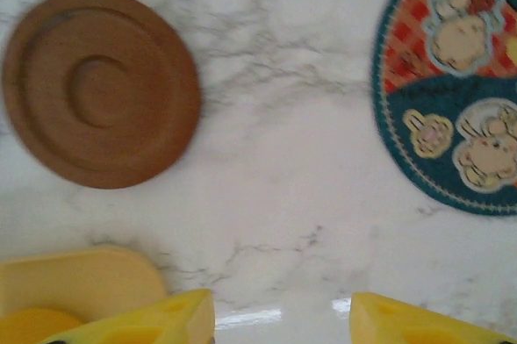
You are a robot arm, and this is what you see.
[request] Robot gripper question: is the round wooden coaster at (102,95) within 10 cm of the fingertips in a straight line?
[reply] Nope
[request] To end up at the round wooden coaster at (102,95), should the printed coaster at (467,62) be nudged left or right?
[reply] Left
